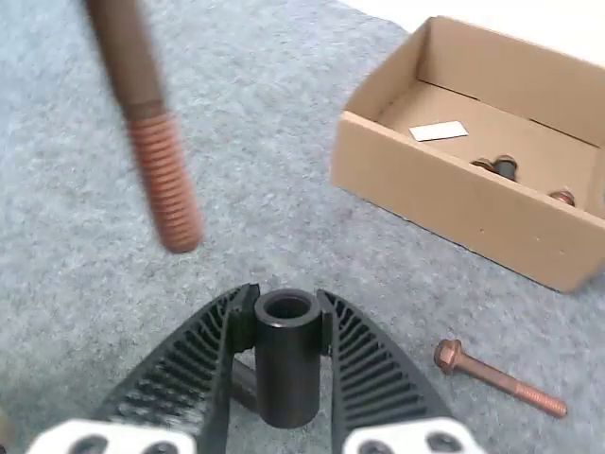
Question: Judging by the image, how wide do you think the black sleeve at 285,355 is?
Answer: 1.9cm

